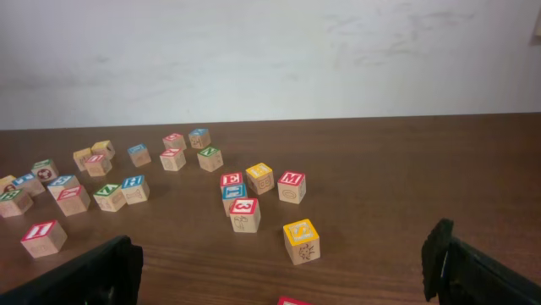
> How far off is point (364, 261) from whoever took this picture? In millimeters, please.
285 millimeters.
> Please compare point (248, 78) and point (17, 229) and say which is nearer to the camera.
Point (17, 229).
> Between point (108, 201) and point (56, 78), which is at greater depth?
Point (56, 78).
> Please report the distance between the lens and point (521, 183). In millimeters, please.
361 millimeters.
